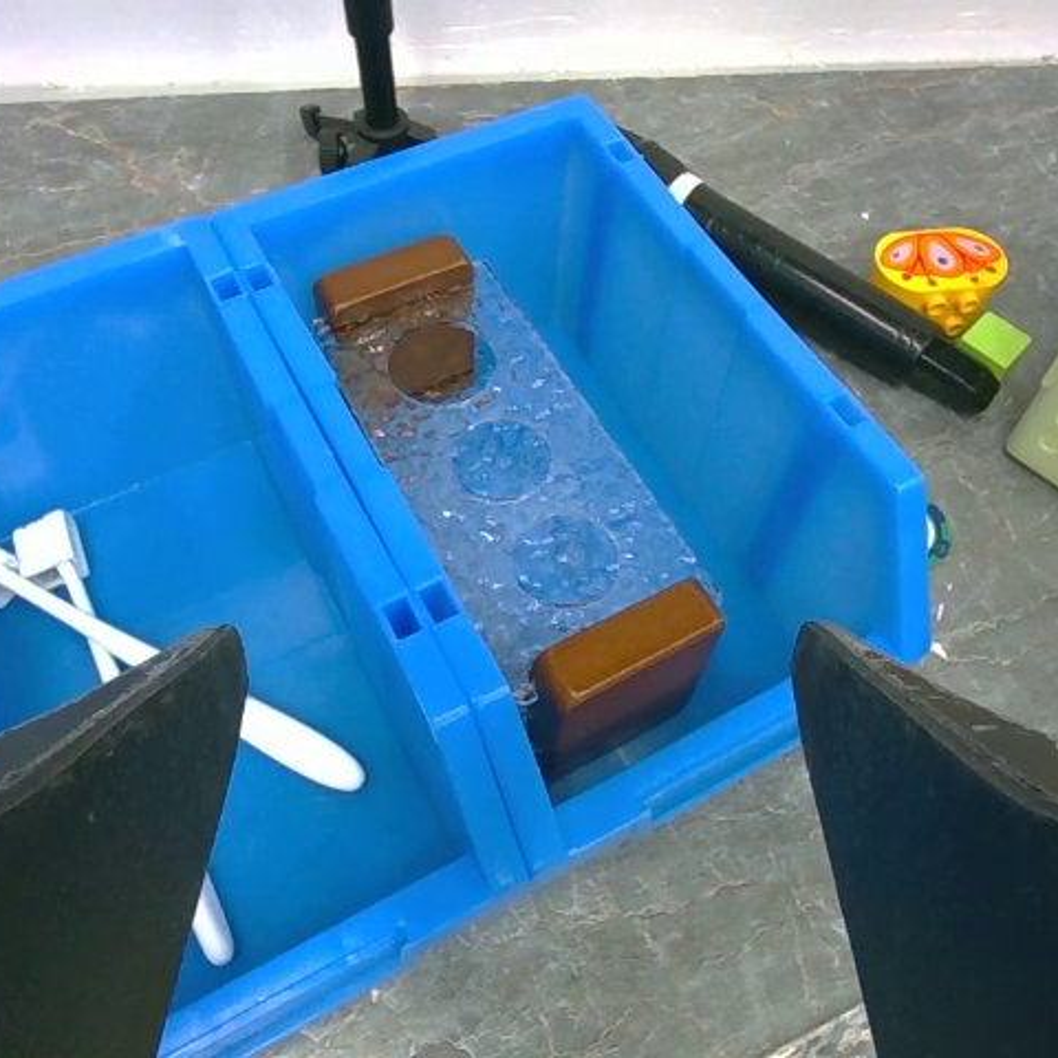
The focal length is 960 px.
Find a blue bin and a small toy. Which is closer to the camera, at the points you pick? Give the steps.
Blue bin: pixel (785, 483), depth ≈ 32.9 cm
Small toy: pixel (940, 265), depth ≈ 43.9 cm
Comparison: 32.9 < 43.9
Answer: blue bin
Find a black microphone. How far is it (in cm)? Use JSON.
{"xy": [869, 329], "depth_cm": 42.7}
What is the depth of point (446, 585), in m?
0.258
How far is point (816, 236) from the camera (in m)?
0.491
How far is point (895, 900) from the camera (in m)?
0.108
